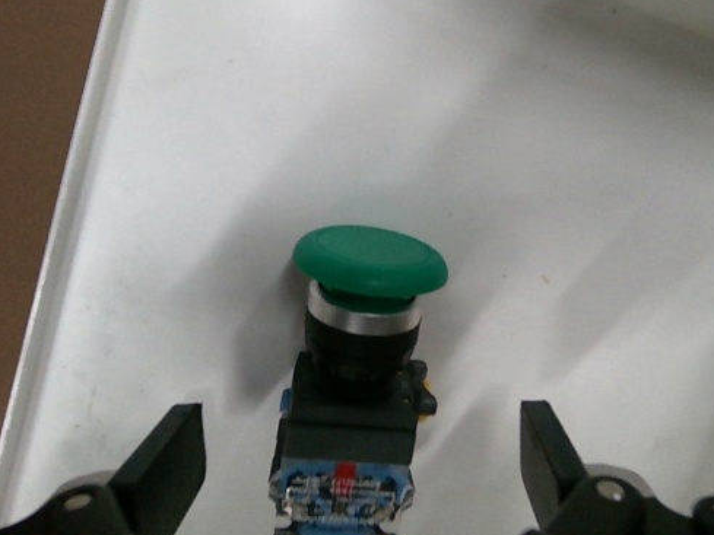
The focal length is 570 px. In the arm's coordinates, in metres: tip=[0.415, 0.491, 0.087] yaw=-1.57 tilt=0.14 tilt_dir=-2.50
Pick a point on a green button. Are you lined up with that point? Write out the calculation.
Green button: at (362, 360)
Going straight down, the gripper lands at: (362, 414)
Error right in the picture: about 0.001 m
Error up in the picture: about 0.029 m
Picture right, in the arm's axes = (cos(yaw), sin(yaw)) = (cos(-1.57), sin(-1.57)) = (0.001, -1.000)
Picture up, in the arm's axes = (-sin(yaw), cos(yaw)) = (1.000, 0.001)
Move = error right * picture right + error up * picture up = 0.001 * (0.001, -1.000) + 0.029 * (1.000, 0.001) = (0.029, -0.001) m
Target = tip + move = (0.415, 0.491) + (0.029, -0.001) = (0.444, 0.490) m
Length of the move = sqrt(0.029^2 + (-0.001)^2) = 0.029 m
Lined up (within 0.02 m)? 0.029 >= 0.02, so no
